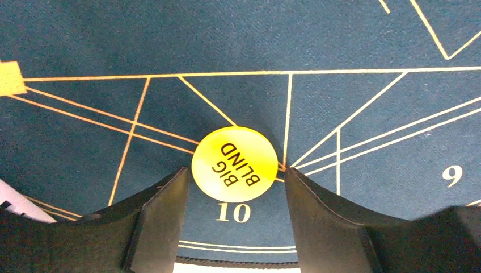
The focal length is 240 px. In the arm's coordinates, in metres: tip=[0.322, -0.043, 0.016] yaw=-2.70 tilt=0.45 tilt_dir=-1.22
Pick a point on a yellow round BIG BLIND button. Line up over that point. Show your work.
Yellow round BIG BLIND button: at (234, 159)
Spot straight below the gripper: (238, 169)
Error right in the picture ≈ -0.003 m
Error up in the picture ≈ 0.013 m
Picture right, in the arm's axes = (cos(yaw), sin(yaw)) = (cos(-2.70), sin(-2.70)) = (-0.904, -0.427)
Picture up, in the arm's axes = (-sin(yaw), cos(yaw)) = (0.427, -0.904)
Move = error right × picture right + error up × picture up = -0.003 × (-0.904, -0.427) + 0.013 × (0.427, -0.904) = (0.008, -0.010) m
Target = tip + move = (0.322, -0.043) + (0.008, -0.010) = (0.330, -0.053) m
Distance to move = √(0.008² + (-0.010)²) = 0.013 m
Lined up before the move (within 0.02 m)? 0.013 < 0.02, so yes
